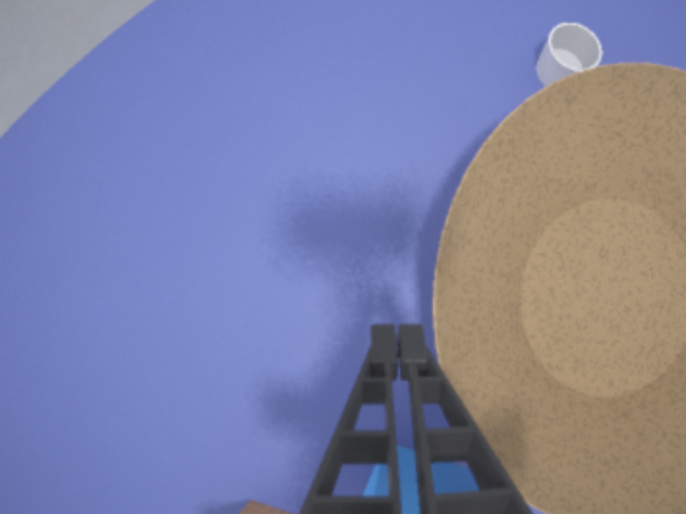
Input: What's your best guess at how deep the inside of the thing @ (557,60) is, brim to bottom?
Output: 3 centimeters
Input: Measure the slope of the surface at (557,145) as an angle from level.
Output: 54 deg
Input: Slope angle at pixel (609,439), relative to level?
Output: 52 deg
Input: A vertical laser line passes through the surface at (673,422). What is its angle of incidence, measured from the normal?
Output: 52 deg
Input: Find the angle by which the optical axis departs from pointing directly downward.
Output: 10 deg
